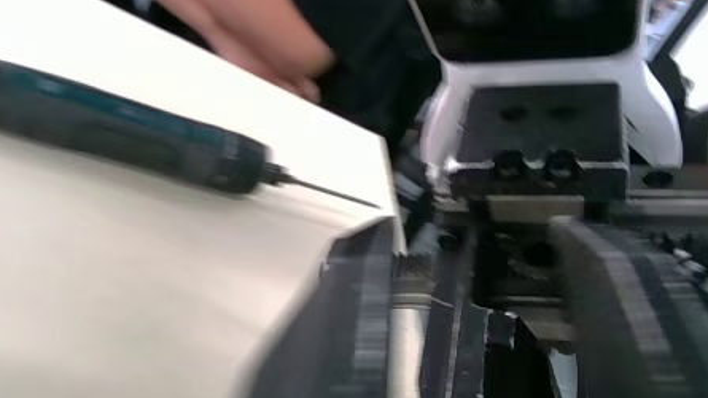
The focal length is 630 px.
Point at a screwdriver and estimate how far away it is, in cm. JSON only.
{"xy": [40, 105], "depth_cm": 35.0}
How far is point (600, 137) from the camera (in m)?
0.125
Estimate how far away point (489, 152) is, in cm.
12.6
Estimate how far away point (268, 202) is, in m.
0.438
